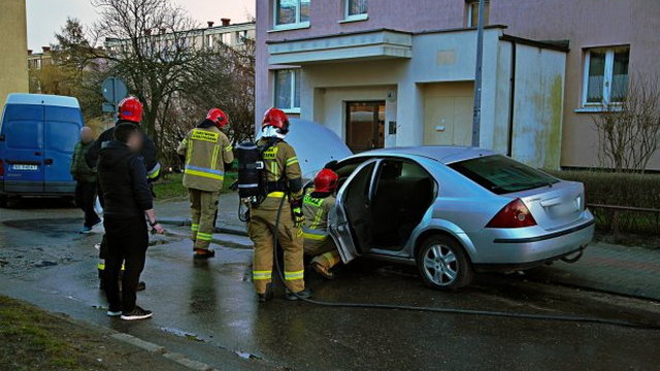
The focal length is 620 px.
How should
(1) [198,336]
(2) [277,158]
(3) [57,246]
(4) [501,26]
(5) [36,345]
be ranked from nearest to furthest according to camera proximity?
(5) [36,345] → (1) [198,336] → (2) [277,158] → (3) [57,246] → (4) [501,26]

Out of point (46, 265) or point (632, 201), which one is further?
point (632, 201)

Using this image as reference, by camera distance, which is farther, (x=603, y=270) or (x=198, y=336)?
(x=603, y=270)

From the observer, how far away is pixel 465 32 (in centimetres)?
1331

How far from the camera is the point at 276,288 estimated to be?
650 centimetres

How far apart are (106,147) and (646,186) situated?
7.40 meters

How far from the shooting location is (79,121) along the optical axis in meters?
14.4

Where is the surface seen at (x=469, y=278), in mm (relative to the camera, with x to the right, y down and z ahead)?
(1404, 937, 6195)

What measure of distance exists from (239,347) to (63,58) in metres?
20.3

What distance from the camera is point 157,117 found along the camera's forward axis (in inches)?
954

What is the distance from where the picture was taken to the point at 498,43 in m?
12.8

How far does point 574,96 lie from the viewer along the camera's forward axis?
14.4 metres

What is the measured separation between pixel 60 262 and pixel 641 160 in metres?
11.2

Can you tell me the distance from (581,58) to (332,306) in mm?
10925

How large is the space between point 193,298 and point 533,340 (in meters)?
3.27

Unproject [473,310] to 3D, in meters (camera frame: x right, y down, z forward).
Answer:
(1.33, 1.16, 5.69)

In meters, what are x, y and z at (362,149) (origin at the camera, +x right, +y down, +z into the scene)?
(0.88, -0.97, 16.75)

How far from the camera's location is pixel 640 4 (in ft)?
43.4

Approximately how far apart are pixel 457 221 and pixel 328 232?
147 centimetres

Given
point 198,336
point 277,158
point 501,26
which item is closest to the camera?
point 198,336

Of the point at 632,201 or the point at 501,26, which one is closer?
the point at 632,201

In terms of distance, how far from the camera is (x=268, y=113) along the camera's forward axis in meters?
6.11

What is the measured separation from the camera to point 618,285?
6480 millimetres
